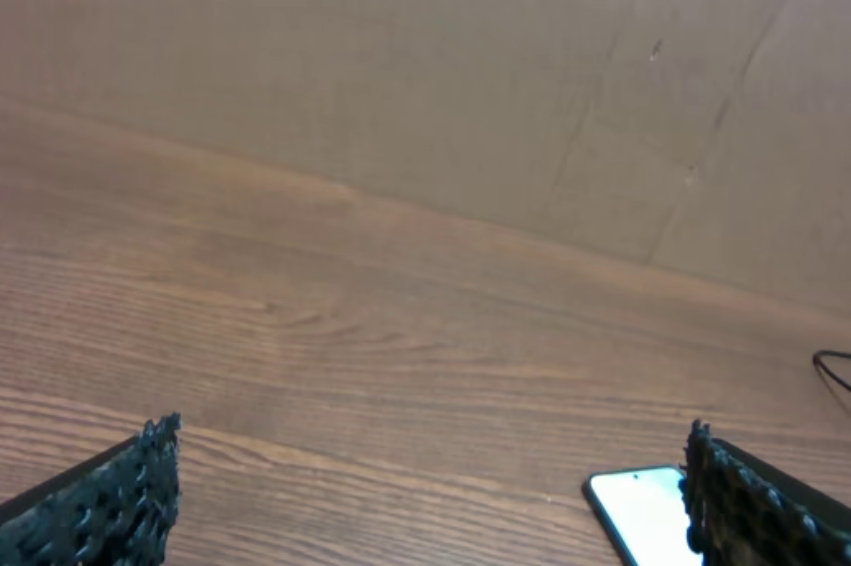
I want to know the distance between the gripper fingertips and the phone located at (634, 497). 0.273 m.
